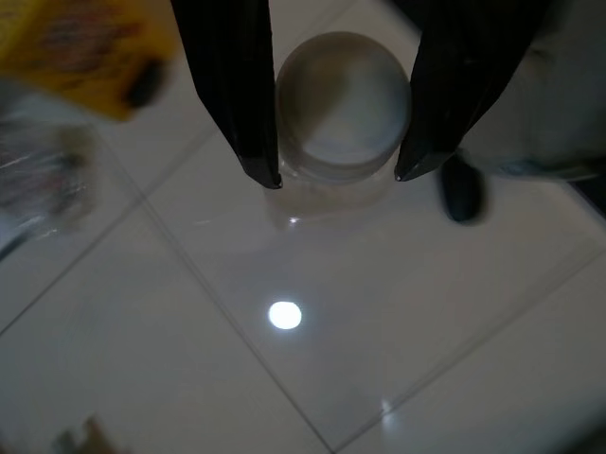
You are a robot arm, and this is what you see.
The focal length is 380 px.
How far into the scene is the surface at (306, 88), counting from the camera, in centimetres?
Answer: 8.7 cm
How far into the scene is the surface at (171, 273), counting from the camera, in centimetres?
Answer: 69.0 cm
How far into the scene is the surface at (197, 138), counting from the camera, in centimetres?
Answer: 70.4 cm
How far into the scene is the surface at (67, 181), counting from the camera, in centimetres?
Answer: 69.3 cm
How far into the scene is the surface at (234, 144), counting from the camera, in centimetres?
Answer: 8.1 cm
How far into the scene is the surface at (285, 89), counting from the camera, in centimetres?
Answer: 8.8 cm
